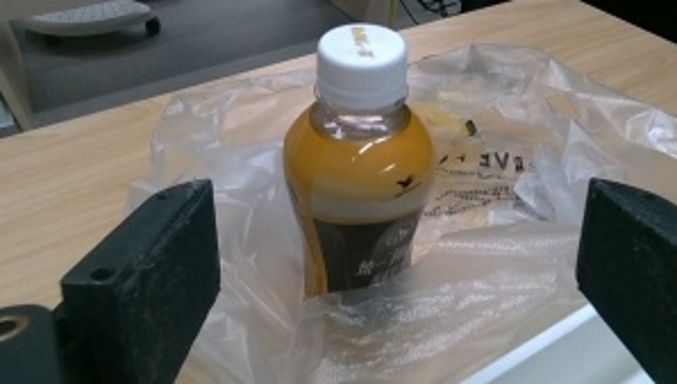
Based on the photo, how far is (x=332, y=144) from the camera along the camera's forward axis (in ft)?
0.552

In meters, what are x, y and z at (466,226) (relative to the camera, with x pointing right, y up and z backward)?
(0.081, -0.021, -0.311)

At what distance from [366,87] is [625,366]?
0.651 ft

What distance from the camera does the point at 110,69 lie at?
5.265 ft

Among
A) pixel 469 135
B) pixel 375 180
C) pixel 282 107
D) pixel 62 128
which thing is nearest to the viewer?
pixel 375 180

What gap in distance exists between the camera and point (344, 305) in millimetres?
178

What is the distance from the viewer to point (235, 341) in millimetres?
175

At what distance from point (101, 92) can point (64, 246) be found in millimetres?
1365

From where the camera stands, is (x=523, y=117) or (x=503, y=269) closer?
(x=503, y=269)

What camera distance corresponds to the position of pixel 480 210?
0.321 metres

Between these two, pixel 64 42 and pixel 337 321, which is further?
pixel 64 42

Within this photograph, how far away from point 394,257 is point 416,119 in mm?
55

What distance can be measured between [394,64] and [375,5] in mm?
1664

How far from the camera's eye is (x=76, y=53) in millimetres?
1676

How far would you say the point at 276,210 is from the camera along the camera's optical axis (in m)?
0.229

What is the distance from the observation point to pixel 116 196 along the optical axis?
0.345 metres

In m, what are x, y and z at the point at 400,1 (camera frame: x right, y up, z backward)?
(0.217, 0.660, -1.682)

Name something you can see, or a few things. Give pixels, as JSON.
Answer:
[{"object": "dark label band", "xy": [360, 248]}]
